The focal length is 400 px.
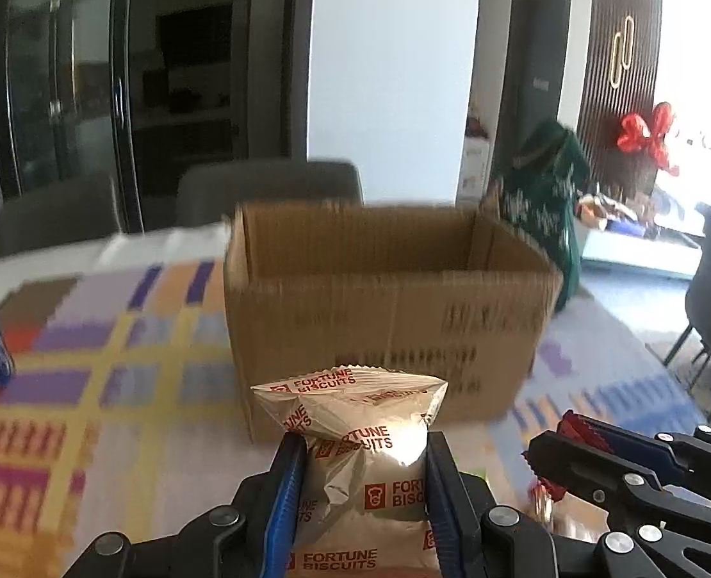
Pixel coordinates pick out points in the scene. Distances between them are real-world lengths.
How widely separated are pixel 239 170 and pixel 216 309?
0.378 meters

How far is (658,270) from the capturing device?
2306 millimetres

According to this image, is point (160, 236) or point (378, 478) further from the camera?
point (160, 236)

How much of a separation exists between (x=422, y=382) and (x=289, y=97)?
4.614ft

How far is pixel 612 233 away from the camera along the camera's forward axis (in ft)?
6.873

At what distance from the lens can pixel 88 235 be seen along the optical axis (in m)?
0.750

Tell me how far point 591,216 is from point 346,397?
8.096 ft

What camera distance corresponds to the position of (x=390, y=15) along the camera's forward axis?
3.831 feet

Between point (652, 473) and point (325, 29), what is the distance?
1.468m

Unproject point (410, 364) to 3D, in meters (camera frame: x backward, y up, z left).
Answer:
(-0.269, -0.053, -0.038)

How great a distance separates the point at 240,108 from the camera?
1515 millimetres

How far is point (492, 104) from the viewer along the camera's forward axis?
3.311 meters

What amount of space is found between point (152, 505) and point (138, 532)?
0.026 meters

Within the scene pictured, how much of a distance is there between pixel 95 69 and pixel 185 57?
84.5 cm

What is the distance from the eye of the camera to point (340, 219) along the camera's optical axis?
0.358m

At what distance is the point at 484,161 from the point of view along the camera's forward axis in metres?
3.484

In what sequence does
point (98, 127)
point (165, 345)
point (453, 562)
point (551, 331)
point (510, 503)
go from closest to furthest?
point (453, 562), point (510, 503), point (165, 345), point (551, 331), point (98, 127)

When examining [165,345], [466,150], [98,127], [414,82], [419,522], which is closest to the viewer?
[419,522]

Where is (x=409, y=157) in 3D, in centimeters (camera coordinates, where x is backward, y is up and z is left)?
(-146.1, 51.4, -20.5)

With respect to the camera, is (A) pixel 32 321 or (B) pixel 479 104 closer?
(A) pixel 32 321

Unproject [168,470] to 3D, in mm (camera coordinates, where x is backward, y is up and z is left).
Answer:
(-265, -139, 152)

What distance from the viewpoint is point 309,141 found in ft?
4.519

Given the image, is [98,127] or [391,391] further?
[98,127]
